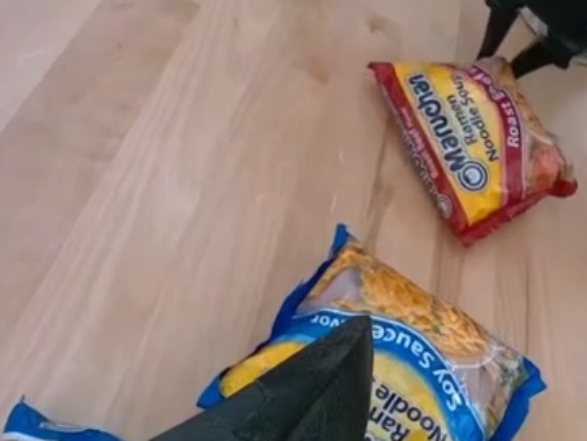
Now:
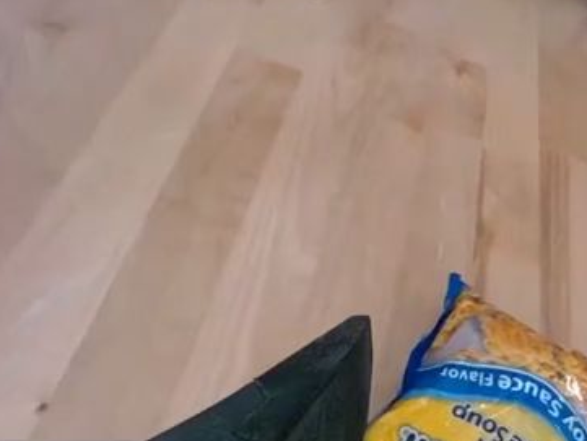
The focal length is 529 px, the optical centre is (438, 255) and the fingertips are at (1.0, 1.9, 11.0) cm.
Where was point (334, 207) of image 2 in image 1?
[221, 149]
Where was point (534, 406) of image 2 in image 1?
[404, 356]
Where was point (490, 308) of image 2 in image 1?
[372, 260]
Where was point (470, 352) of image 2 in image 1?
[345, 301]
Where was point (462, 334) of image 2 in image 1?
[339, 283]
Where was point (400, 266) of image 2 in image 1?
[289, 213]
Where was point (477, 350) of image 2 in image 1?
[352, 300]
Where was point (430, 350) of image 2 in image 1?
[306, 299]
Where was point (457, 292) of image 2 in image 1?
[342, 242]
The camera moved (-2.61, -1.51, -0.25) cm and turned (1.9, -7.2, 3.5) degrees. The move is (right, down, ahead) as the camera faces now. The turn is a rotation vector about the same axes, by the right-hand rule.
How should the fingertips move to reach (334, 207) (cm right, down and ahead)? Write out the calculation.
In image 1: (221, 149)
Lens distortion: small
With the camera's turn undone = (221, 149) rotated by (-1.9, 7.2, -3.5) degrees = (291, 182)
Disparity in x = 291 - 334 = -43 px
Pixels from centre = 291 - 438 = -147 px
Depth = (focal length * move right - pixels from centre * move ahead) / disparity = (529 * (-2.61) - (-147) * (-0.25)) / (-43) = (-1380.69 - 36.75) / (-43) = -1417.44 / (-43) = 33.0 cm
Right of the camera = (x - centre x) * depth / focal length = (334 - 438) * 33.0 / 529 = -6.5 cm
Down from the camera = (y - centre y) * depth / focal length = (207 - 255) * 33.0 / 529 = -3.0 cm
From the fingertips = (right, down, depth) - fingertips = (-6.5, -3.0, 33.0) - (1.0, 1.9, 11.0) = (-7.5, -4.9, 22.0) cm
Between the fingers? no
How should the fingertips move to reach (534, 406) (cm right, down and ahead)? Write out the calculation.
In image 1: (404, 356)
Lens distortion: small
With the camera's turn undone = (404, 356) rotated by (-1.9, 7.2, -3.5) degrees = (477, 374)
Disparity in x = 477 - 534 = -57 px
Pixels from centre = 477 - 438 = 39 px
Depth = (focal length * move right - pixels from centre * move ahead) / disparity = (529 * (-2.61) - 39 * (-0.25)) / (-57) = (-1380.69 - (-9.75)) / (-57) = -1370.94 / (-57) = 24.1 cm
Right of the camera = (x - centre x) * depth / focal length = (534 - 438) * 24.1 / 529 = 4.4 cm
Down from the camera = (y - centre y) * depth / focal length = (406 - 255) * 24.1 / 529 = 6.9 cm
From the fingertips = (right, down, depth) - fingertips = (4.4, 6.9, 24.1) - (1.0, 1.9, 11.0) = (3.4, 5.0, 13.1) cm
Between the fingers? no
